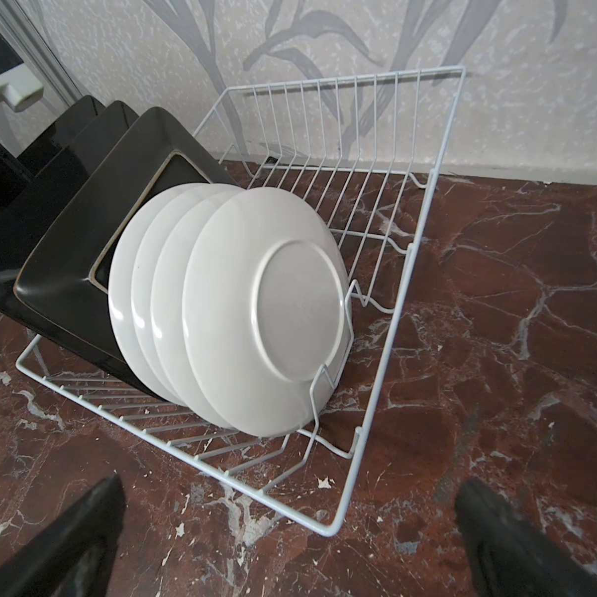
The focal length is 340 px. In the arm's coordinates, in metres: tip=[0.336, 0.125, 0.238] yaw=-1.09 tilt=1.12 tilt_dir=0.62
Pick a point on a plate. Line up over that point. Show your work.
Plate: at (265, 326)
Going straight down, the gripper lands at: (341, 526)
Offset right in the picture ≈ -0.041 m
Offset up in the picture ≈ 0.120 m
Picture right, in the arm's axes = (cos(yaw), sin(yaw)) = (cos(-1.09), sin(-1.09)) = (0.462, -0.887)
Picture up, in the arm's axes = (-sin(yaw), cos(yaw)) = (0.887, 0.462)
Move = offset right × picture right + offset up × picture up = -0.041 × (0.462, -0.887) + 0.120 × (0.887, 0.462) = (0.087, 0.092) m
Goal = tip + move = (0.336, 0.125) + (0.087, 0.092) = (0.423, 0.217) m
Length of the move = √(0.087² + 0.092²) = 0.127 m
Lined up before the move (within 0.02 m)? 0.127 ≥ 0.02, so no
